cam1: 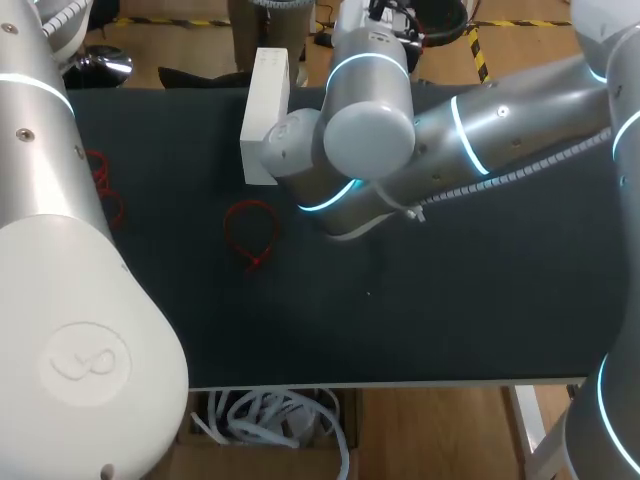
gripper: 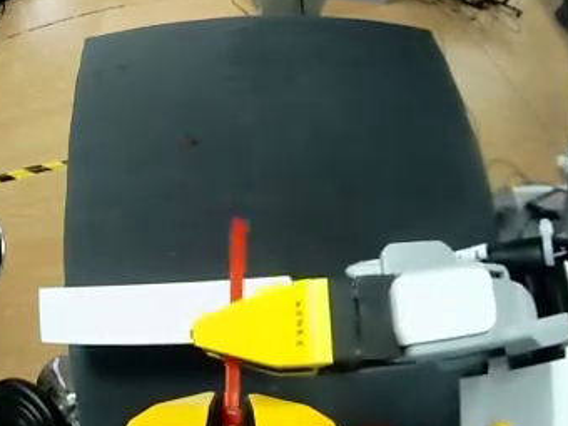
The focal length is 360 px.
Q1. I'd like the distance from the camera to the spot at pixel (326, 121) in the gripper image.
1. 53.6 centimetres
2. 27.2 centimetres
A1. 1

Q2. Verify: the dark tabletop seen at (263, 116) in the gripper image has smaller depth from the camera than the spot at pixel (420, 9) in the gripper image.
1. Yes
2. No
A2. 1

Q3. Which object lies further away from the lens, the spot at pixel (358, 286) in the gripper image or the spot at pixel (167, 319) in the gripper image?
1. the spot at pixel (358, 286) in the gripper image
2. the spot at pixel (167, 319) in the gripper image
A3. 2

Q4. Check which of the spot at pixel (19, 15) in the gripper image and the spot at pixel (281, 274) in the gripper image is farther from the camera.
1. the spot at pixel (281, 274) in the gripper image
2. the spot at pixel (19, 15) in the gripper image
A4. 2

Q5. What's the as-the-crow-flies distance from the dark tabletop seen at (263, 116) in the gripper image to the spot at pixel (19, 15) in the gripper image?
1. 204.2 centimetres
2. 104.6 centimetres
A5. 1

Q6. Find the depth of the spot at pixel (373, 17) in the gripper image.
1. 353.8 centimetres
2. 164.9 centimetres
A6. 2

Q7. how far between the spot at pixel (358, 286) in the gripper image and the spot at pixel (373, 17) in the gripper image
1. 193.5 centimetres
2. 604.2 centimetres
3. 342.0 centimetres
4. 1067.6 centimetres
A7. 1

